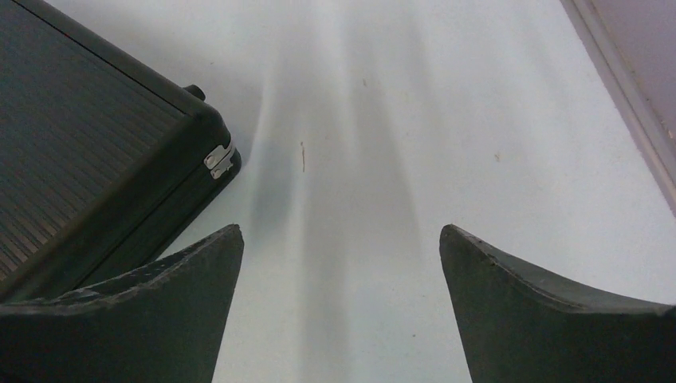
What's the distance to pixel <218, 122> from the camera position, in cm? 19.5 centimetres.
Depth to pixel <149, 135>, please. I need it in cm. 18.1 centimetres.
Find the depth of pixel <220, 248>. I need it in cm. 12.4 centimetres.
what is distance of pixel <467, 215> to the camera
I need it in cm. 23.0 centimetres.
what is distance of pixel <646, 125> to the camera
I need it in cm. 27.2 centimetres.
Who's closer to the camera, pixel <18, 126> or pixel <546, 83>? Pixel <18, 126>.
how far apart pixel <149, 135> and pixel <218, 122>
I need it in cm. 3.6 centimetres.
